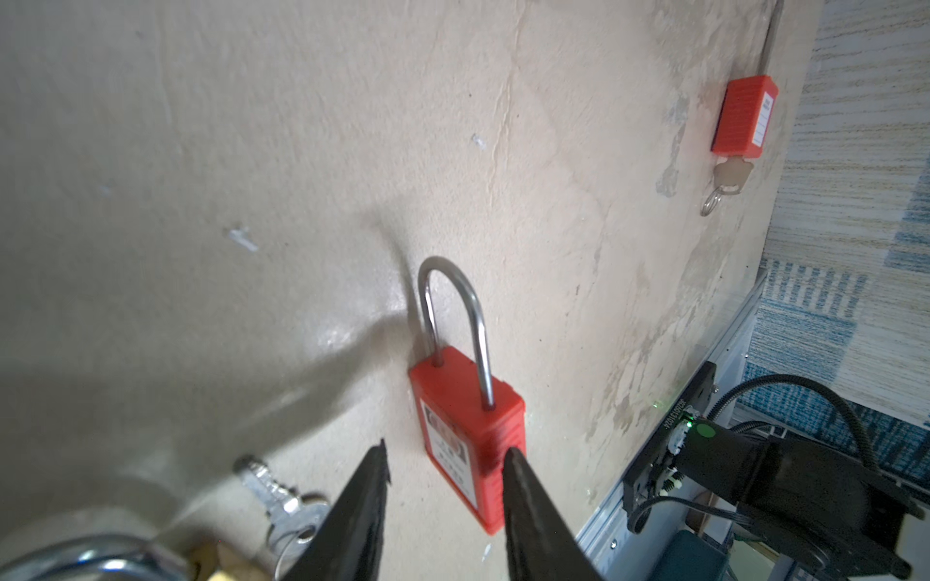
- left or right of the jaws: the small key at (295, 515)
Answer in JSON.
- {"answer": "left"}
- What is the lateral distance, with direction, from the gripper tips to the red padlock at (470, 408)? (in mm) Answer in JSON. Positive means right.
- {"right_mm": 8}
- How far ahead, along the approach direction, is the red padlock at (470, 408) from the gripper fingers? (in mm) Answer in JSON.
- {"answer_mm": 11}
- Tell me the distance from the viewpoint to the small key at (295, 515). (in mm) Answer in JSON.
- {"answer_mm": 105}
